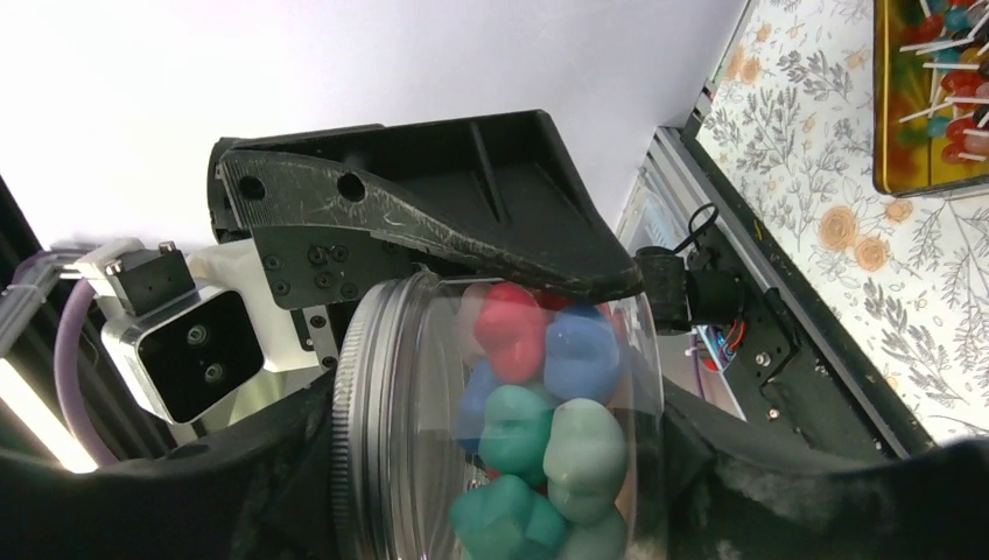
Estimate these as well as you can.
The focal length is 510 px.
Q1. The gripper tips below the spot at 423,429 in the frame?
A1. No.

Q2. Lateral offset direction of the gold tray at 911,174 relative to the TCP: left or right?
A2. Right, I think.

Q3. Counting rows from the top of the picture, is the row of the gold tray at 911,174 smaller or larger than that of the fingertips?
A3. The row number is smaller for the gold tray at 911,174.

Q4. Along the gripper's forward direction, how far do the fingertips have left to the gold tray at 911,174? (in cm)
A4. The gold tray at 911,174 is 19.8 cm ahead.

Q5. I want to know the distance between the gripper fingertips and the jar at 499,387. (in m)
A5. I estimate 0.047 m.

